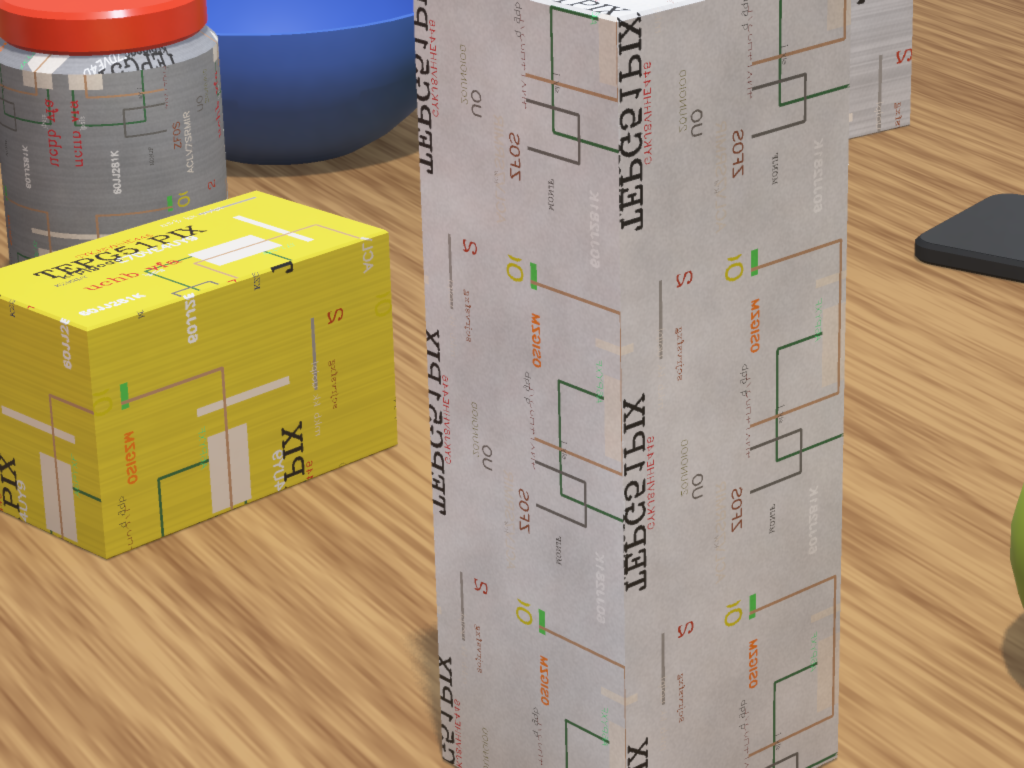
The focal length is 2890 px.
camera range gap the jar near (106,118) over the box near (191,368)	0.130 meters.
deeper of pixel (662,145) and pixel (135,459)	Pixel (135,459).
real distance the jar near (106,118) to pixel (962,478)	0.313 meters.
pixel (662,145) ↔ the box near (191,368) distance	0.261 meters.
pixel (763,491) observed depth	0.673 meters.
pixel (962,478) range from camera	0.879 meters.
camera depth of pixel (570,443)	0.650 meters.
